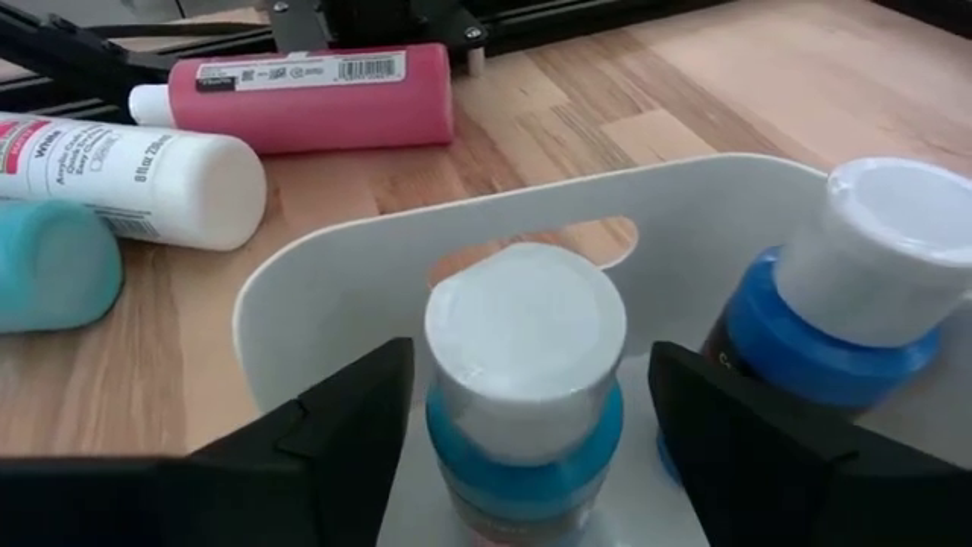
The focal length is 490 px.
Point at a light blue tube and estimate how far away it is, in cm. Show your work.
Pixel: (55, 262)
Edges: (61, 201), (61, 328)
Size in pixels = 328 - 201 = 127 px
True size ≈ 4.8 cm
Depth = focal length · true size / size in pixels = 490 · 4.8 / 127 = 18.5 cm
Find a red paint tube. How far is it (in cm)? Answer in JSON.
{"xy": [312, 93], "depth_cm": 23.7}
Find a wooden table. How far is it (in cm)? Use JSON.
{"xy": [729, 76], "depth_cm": 30.7}
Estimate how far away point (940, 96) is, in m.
0.282
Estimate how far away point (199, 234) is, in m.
0.204
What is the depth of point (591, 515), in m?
0.142
